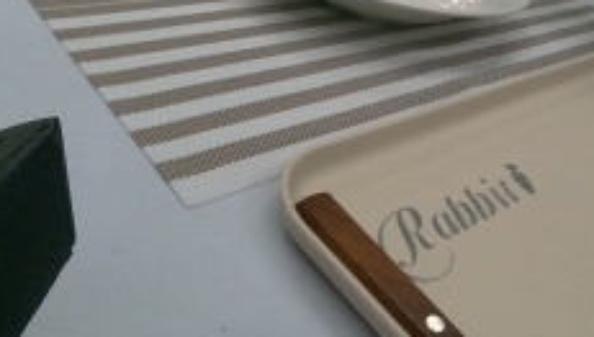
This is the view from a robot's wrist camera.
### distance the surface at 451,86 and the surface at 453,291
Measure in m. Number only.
0.157

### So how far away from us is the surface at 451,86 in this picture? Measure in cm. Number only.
32.4

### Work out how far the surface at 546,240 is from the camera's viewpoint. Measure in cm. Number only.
23.3

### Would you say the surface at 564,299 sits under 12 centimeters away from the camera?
no

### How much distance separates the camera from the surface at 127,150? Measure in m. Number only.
0.224

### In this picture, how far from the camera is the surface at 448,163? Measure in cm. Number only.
25.9

